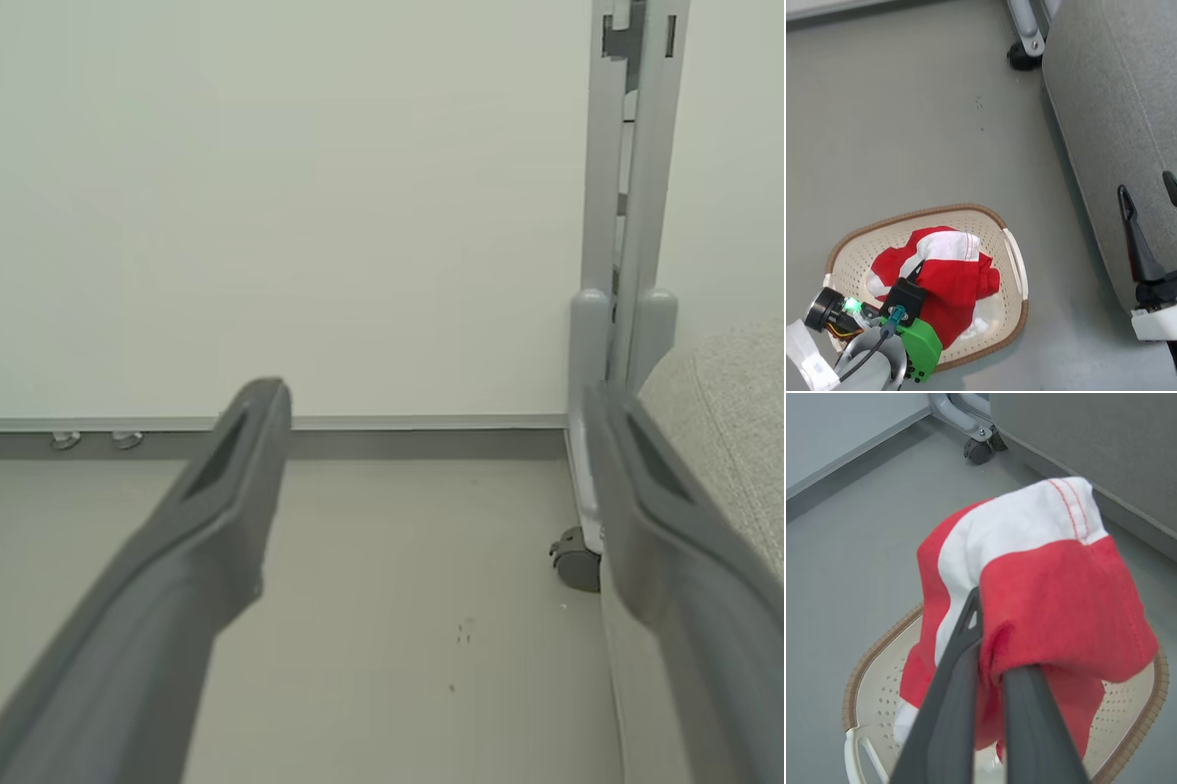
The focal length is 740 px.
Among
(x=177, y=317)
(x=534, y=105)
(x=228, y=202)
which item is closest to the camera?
(x=534, y=105)

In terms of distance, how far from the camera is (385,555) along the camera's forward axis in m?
0.794

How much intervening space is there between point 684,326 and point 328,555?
0.449 meters

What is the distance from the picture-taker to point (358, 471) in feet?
3.003

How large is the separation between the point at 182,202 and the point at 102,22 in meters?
0.182

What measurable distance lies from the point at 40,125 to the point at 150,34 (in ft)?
0.511

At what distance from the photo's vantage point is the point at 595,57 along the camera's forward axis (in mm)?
647

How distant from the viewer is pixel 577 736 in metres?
0.609

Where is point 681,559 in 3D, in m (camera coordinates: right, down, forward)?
(0.031, 0.018, 0.081)

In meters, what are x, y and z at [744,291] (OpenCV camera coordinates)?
(0.365, -0.103, 0.748)

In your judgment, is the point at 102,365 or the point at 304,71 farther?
the point at 102,365

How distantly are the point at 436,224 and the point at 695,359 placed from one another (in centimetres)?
34.7

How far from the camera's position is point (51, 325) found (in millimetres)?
860

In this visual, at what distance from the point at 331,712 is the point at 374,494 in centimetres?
27.6

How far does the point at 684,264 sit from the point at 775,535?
470 millimetres

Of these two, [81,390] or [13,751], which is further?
[81,390]

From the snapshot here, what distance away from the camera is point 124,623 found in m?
0.072

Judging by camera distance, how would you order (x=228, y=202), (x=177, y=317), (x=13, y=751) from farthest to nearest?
(x=177, y=317)
(x=228, y=202)
(x=13, y=751)

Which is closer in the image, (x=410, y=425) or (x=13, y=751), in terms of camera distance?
(x=13, y=751)

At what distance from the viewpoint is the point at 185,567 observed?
0.262 ft

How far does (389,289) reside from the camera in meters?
0.792

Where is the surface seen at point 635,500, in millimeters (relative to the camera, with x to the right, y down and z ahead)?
(29, 13, 89)

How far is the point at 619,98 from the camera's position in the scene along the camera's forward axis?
665 millimetres
